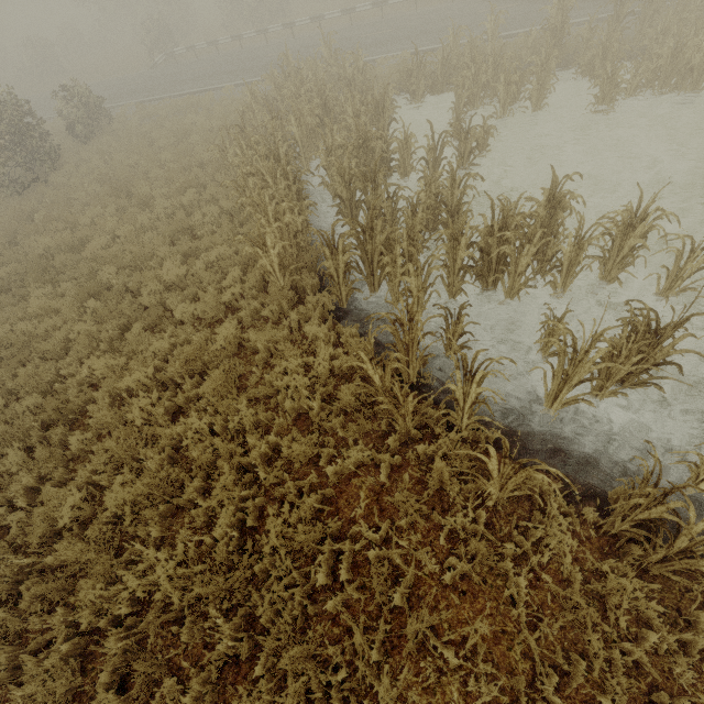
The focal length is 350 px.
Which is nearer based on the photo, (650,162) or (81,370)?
(81,370)

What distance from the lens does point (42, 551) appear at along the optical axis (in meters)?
5.12

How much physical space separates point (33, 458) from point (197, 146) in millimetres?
11793

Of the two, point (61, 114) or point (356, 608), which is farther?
point (61, 114)

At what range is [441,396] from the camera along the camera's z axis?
18.2 ft

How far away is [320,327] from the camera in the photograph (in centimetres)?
688

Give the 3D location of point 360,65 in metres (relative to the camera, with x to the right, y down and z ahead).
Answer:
(0.33, -11.33, 13.91)

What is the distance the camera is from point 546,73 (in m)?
10.6

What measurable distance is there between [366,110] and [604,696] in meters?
12.4

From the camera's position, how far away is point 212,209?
9.83 metres

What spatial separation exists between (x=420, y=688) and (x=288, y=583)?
1.71m

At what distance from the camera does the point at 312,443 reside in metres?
5.15

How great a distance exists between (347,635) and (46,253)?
44.4ft

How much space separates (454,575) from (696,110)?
544 inches

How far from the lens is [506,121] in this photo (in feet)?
35.7

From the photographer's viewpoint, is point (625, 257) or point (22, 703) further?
point (625, 257)

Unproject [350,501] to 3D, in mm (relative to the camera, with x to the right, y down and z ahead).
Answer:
(-22, 1960, 4629)

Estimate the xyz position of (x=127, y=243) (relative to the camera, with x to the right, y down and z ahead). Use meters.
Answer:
(-6.37, -3.07, 9.96)

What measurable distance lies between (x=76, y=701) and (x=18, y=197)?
61.3 feet

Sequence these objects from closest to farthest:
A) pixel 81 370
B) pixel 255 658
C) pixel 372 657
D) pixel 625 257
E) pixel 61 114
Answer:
pixel 372 657 < pixel 255 658 < pixel 625 257 < pixel 81 370 < pixel 61 114

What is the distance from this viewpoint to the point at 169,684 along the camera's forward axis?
12.4 feet

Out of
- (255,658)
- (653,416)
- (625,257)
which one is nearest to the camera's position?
(255,658)

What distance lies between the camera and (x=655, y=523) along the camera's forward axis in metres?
3.35
